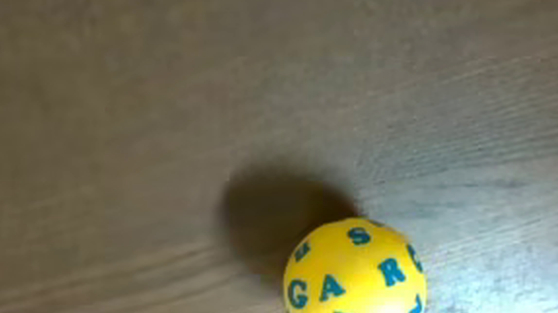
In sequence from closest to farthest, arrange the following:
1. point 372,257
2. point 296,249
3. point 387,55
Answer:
point 372,257
point 296,249
point 387,55

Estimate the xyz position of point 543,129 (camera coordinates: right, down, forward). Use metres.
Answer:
(0.137, -0.014, 0.342)

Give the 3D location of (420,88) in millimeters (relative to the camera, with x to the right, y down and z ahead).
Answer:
(71, -34, 325)

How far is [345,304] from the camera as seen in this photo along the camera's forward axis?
26.9cm

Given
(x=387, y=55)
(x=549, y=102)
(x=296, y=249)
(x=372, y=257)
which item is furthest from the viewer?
(x=549, y=102)

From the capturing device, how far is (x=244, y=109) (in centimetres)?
31.0

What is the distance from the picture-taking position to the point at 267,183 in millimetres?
318

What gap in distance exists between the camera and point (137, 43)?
29.5cm

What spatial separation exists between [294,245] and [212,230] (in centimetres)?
4.3

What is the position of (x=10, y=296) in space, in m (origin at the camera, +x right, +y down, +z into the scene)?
(-0.133, 0.070, 0.302)

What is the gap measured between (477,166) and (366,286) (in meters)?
0.108

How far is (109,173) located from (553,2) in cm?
23.9

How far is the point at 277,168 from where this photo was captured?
318 millimetres

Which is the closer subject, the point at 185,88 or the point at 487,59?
the point at 185,88

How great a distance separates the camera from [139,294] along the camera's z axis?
12.37 inches

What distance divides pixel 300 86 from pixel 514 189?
0.128 metres

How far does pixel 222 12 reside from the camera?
300 mm

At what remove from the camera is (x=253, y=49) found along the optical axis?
0.306 meters

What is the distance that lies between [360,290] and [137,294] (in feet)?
0.380

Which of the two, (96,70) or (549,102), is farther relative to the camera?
(549,102)

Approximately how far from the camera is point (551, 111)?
0.341 meters

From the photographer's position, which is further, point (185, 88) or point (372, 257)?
point (185, 88)

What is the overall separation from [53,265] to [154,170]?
69 millimetres
